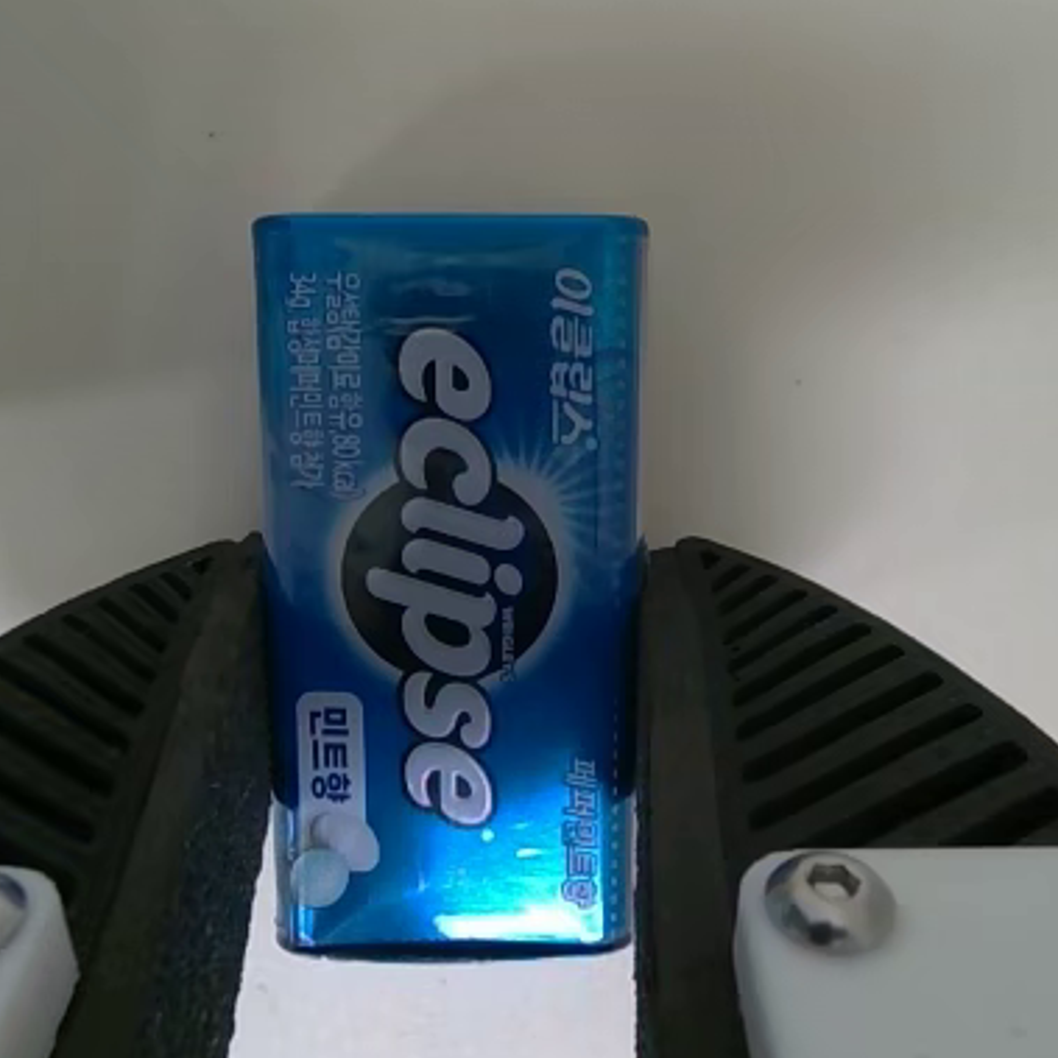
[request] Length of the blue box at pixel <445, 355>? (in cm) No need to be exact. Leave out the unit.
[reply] 7
